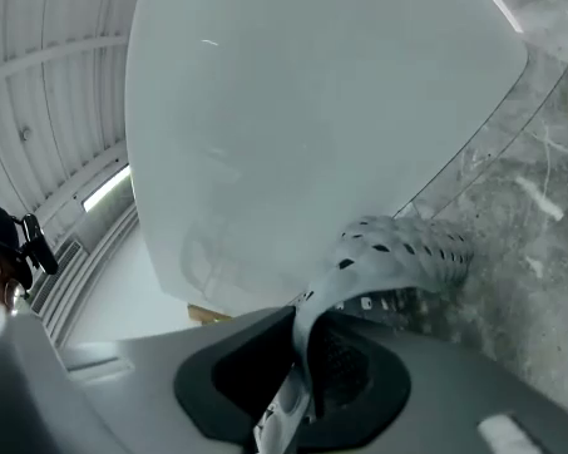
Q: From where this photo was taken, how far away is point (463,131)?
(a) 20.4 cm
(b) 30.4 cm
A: (a) 20.4 cm
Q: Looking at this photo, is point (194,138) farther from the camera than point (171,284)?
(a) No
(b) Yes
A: (a) No
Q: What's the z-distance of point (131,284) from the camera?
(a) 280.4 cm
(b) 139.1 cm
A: (a) 280.4 cm
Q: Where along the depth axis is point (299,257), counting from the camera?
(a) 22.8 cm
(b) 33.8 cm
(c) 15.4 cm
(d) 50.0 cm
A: (d) 50.0 cm
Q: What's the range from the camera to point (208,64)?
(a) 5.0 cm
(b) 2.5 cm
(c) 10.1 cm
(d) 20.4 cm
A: (d) 20.4 cm
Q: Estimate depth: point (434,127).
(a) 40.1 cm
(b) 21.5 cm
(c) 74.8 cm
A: (b) 21.5 cm
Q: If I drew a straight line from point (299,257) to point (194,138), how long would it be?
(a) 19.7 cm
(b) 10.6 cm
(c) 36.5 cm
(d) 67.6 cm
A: (c) 36.5 cm
